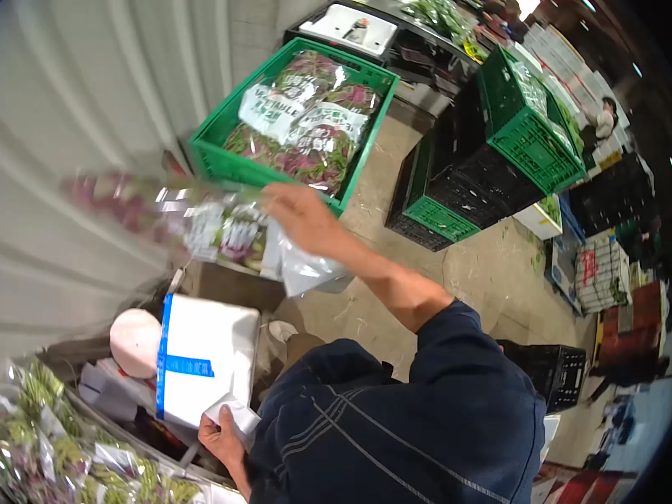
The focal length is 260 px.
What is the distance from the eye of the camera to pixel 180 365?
638mm

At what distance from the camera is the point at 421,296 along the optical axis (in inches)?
12.71

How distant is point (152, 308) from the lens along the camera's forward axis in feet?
3.442

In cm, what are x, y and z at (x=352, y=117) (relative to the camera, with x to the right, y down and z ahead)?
(5.9, -42.1, 73.7)

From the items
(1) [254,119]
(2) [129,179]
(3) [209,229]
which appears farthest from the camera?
(1) [254,119]

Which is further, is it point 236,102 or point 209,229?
point 236,102

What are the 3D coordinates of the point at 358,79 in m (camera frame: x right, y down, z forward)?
(0.098, -0.619, 0.787)

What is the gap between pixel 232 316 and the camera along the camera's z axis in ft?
2.394

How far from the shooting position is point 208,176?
2.058 feet

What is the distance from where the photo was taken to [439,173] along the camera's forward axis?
41.73 inches

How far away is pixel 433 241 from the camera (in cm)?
157.6

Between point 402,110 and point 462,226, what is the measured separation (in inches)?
49.65

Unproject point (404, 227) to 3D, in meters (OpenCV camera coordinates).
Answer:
(0.415, -0.149, 1.545)

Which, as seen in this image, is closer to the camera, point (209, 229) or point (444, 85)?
point (209, 229)

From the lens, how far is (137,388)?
2.190ft

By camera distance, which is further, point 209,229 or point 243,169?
point 243,169

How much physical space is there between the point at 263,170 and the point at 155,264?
1.094 m

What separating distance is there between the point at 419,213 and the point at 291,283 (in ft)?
3.832

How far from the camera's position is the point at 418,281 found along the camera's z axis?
32.9 cm

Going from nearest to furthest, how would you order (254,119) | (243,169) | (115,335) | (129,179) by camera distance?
(129,179) → (243,169) → (254,119) → (115,335)

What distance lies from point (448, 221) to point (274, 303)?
1.049 metres

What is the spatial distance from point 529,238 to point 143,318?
3.015 meters

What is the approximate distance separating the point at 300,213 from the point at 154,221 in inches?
6.81
